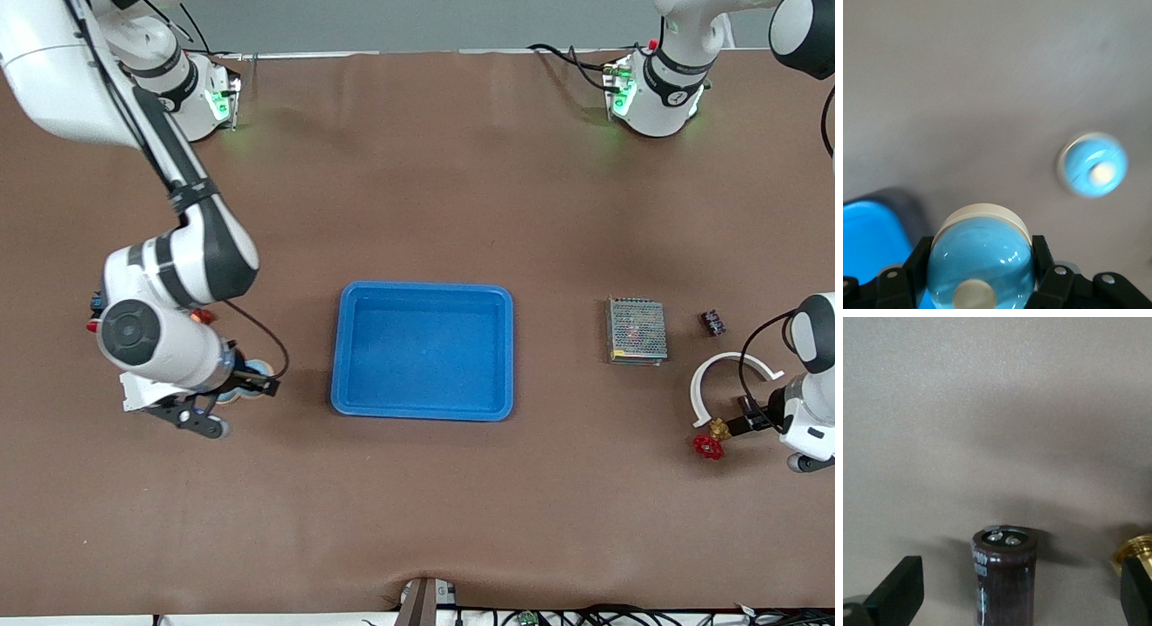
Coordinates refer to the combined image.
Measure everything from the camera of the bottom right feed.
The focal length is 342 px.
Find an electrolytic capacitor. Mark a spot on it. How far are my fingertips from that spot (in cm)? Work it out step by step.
Where the fingertips would meet: pixel (1021, 576), depth ≈ 16.4 cm
Electrolytic capacitor: pixel (1004, 584), depth ≈ 13.8 cm
Forward = object depth − fingertip depth = 13.8 − 16.4 = -2.6 cm
Right of the fingertips ≈ -0.5 cm
Down from the fingertips ≈ -0.7 cm
Distance = √(forward² + right² + down²) = √((-2.6)² + (-0.5)² + (-0.7)²) = 2.7 cm
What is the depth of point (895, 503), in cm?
16.7
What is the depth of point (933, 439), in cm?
16.2
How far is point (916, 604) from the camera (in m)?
0.145
